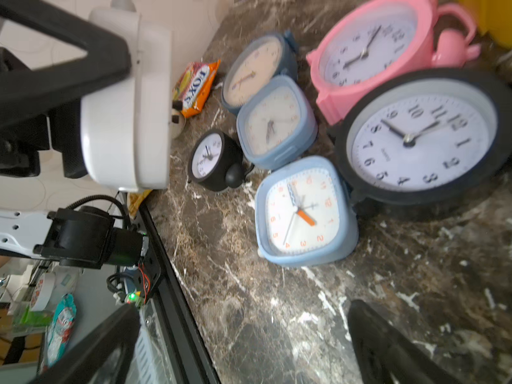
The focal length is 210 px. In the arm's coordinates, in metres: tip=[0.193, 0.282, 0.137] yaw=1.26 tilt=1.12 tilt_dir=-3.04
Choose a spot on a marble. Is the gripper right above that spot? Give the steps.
Marble: pixel (449, 274)
Where the gripper would land: (341, 317)
Gap right in the picture ≈ 0.078 m
Gap up in the picture ≈ 0.024 m
Picture right, in the arm's axes = (cos(yaw), sin(yaw)) = (cos(1.26), sin(1.26)) = (0.306, 0.952)
Picture up, in the arm's axes = (-sin(yaw), cos(yaw)) = (-0.952, 0.306)
Move = gap right × picture right + gap up × picture up = 0.078 × (0.306, 0.952) + 0.024 × (-0.952, 0.306) = (0.001, 0.082) m
Goal = tip + move = (0.193, 0.282) + (0.001, 0.082) = (0.194, 0.364) m
Distance to move = √(0.001² + 0.082²) = 0.082 m
Lined up (within 0.02 m)? 0.082 ≥ 0.02, so no
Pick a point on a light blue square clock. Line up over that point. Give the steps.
Light blue square clock: pixel (304, 215)
Where the gripper would land: (341, 317)
Gap right in the picture ≈ -0.007 m
Gap up in the picture ≈ 0.078 m
Picture right, in the arm's axes = (cos(yaw), sin(yaw)) = (cos(1.26), sin(1.26)) = (0.306, 0.952)
Picture up, in the arm's axes = (-sin(yaw), cos(yaw)) = (-0.952, 0.306)
Move = gap right × picture right + gap up × picture up = -0.007 × (0.306, 0.952) + 0.078 × (-0.952, 0.306) = (-0.076, 0.017) m
Goal = tip + move = (0.193, 0.282) + (-0.076, 0.017) = (0.117, 0.299) m
Distance to move = √((-0.076)² + 0.017²) = 0.078 m
Already lined up (within 0.02 m)? 0.078 ≥ 0.02, so no
